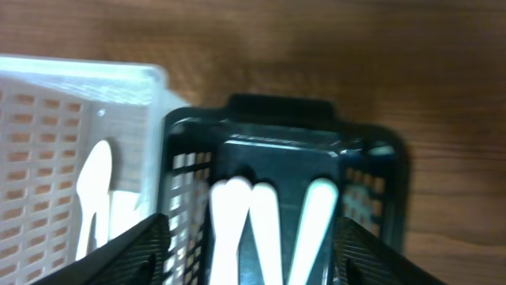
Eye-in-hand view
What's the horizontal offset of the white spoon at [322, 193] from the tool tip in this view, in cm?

5.4 centimeters right

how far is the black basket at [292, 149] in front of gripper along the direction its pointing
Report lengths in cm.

11.5 centimeters

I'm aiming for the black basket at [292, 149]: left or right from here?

right

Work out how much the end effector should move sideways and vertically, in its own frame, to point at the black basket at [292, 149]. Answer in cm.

3.4 centimeters right, 2.1 centimeters down

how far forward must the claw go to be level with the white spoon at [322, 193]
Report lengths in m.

0.091 meters

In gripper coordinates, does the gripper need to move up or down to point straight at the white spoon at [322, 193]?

down

